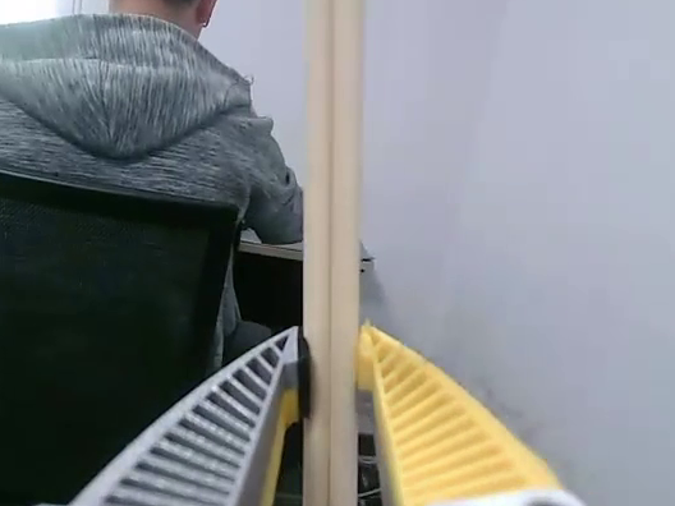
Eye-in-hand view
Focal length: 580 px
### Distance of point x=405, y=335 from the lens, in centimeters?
Its depth is about 166.2 centimeters.

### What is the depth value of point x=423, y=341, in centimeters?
It's about 161.0 centimeters away.

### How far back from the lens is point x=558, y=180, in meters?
Somewhere near 1.205 meters.

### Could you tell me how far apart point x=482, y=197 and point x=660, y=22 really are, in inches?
Roughly 21.1 inches.

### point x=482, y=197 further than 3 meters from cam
No.

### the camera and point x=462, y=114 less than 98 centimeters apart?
No.

